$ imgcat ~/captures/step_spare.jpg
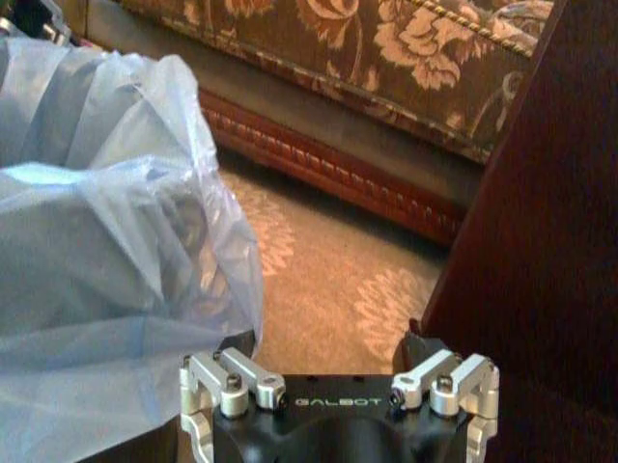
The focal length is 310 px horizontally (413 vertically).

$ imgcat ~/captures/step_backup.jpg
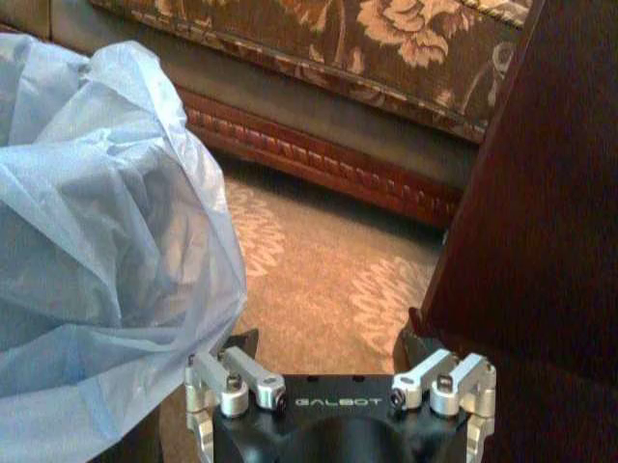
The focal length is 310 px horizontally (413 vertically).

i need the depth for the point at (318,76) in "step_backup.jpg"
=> 0.645 m
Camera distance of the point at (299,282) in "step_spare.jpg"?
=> 0.641 m
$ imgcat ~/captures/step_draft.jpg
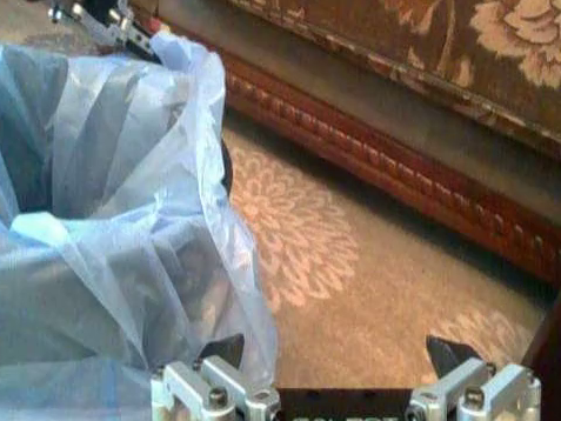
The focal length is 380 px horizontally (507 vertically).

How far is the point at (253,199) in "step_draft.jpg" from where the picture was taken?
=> 0.808 m
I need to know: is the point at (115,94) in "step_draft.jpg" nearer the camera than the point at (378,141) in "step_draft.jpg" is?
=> yes
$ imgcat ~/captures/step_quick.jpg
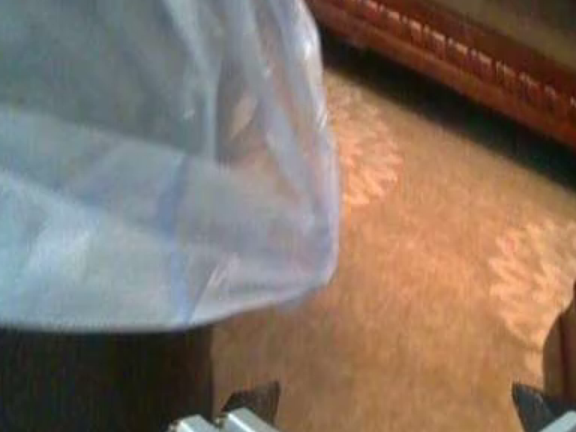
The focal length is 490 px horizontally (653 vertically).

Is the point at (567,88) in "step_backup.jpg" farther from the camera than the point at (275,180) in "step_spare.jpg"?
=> no
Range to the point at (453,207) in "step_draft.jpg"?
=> 0.746 m
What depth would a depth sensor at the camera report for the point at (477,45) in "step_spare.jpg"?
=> 0.629 m
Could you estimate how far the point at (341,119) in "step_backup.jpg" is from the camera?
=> 0.744 m
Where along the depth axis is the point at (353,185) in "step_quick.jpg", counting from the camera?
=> 0.659 m
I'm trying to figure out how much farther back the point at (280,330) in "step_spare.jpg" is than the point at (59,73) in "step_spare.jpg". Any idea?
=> 0.274 m
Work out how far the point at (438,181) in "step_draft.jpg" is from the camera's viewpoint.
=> 0.749 m
